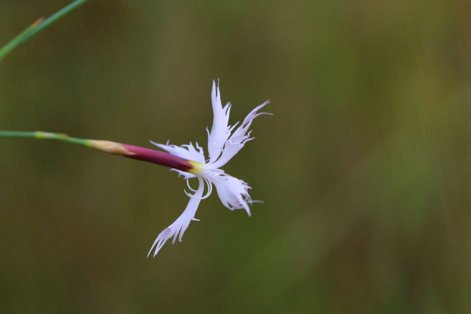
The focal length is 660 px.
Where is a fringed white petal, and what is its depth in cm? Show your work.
Position in the image: (217, 124)
Edge pixels: (214, 161), (218, 82)
Apparent size = √((218 - 214)² + (161 - 82)²) = 79 px
Real size ≈ 1.5 cm
Depth = focal length × real size / apparent size = 660 × 1.5 / 79 = 12.5 cm
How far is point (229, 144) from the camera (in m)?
0.123
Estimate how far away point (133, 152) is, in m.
0.114
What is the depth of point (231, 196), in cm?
12.0
